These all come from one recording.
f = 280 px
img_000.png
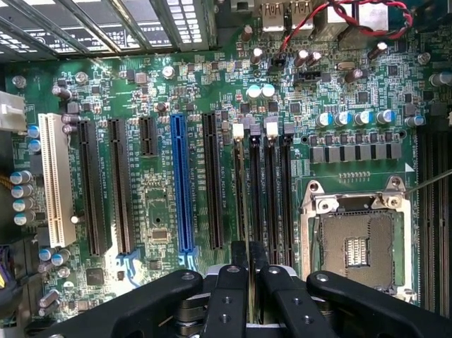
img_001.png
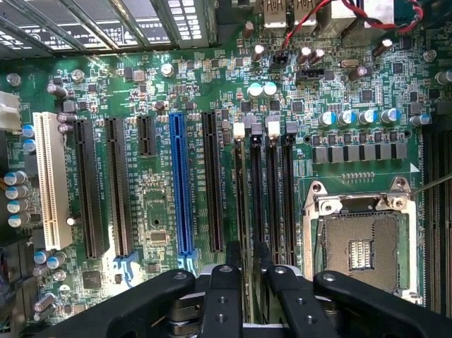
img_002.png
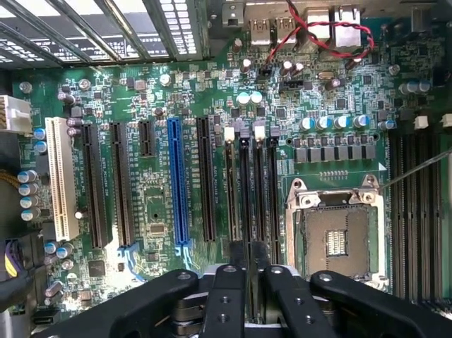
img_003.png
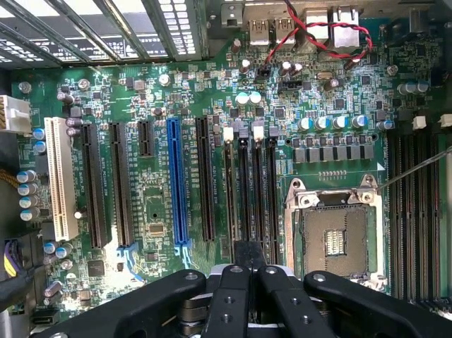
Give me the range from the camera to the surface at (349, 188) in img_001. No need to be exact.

186 millimeters

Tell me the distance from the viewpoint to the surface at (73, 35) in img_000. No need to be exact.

178 millimeters

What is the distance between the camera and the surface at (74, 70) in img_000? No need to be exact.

186 millimeters

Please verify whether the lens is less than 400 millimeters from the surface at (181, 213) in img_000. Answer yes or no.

yes

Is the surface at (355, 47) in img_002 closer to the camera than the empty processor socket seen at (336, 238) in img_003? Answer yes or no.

yes

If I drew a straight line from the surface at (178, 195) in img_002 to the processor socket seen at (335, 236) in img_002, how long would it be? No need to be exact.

123 millimeters

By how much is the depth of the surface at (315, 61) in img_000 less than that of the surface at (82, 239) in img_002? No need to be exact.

29 millimeters

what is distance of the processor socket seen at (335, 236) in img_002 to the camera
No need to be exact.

213 millimeters

